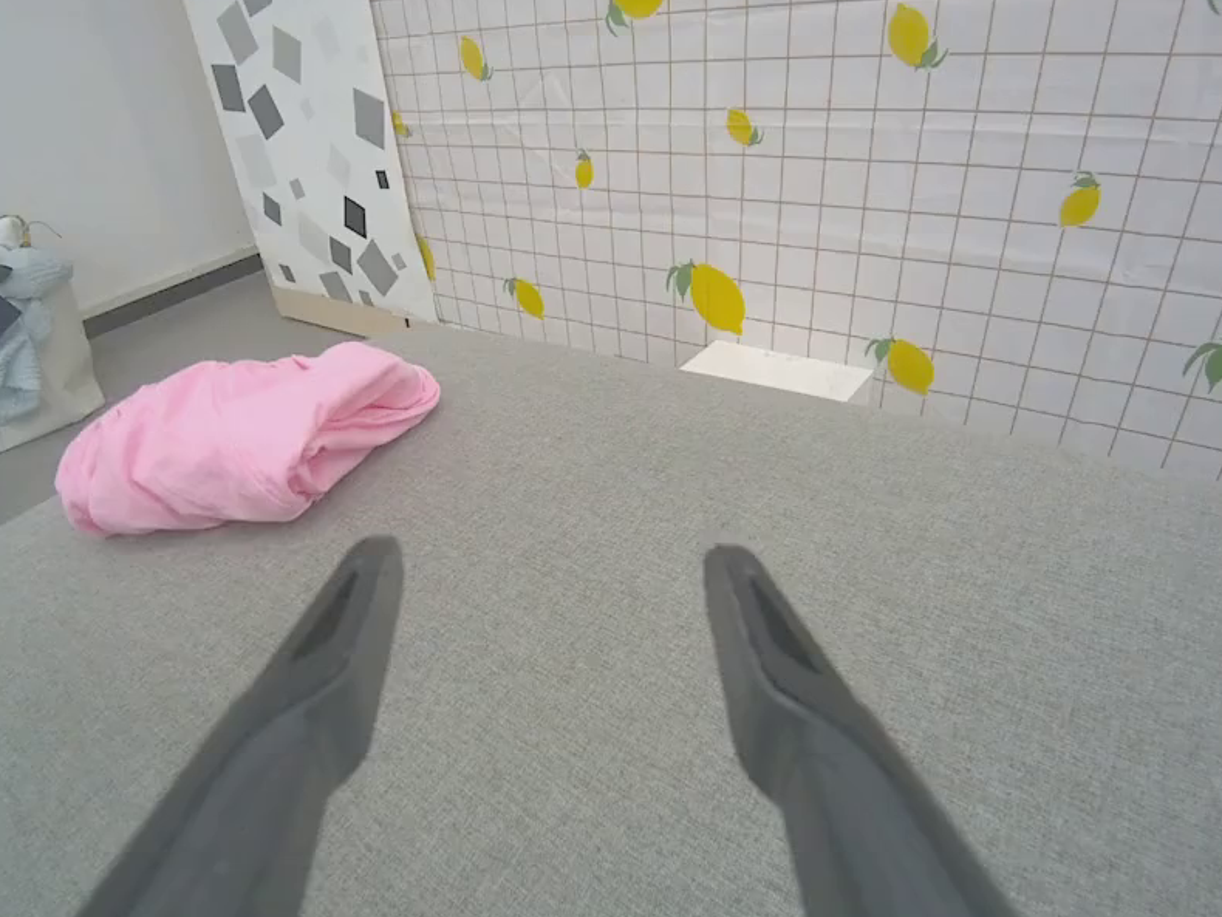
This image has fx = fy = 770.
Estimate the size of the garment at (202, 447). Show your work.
Real size ≈ 20.5 cm
Edges: (60, 467), (424, 416)
Size in the image = √((424 − 60)² + (467 − 416)²) = 368 px
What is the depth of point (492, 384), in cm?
53.1
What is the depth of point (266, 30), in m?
1.31
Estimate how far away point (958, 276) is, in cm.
82.2
